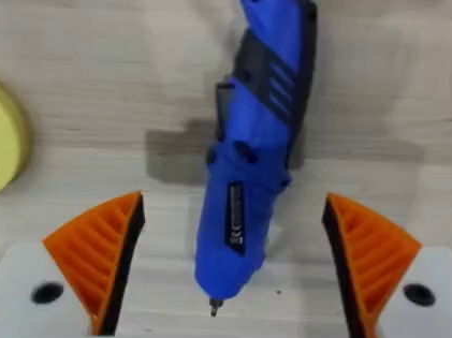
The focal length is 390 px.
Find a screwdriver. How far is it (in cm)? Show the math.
Pixel: (245, 182)
Endpoints: (211, 146), (289, 163)
Apparent size = sqrt((289 - 211)**2 + (163 - 146)**2) = 80 px
Physical size ~ 5.0 cm
Distance from the camera = focal length * physical size / apparent size = 390 * 5.0 / 80 = 24.4 cm
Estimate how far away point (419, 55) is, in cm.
25.0
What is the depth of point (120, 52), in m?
0.257
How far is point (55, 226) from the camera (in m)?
0.311
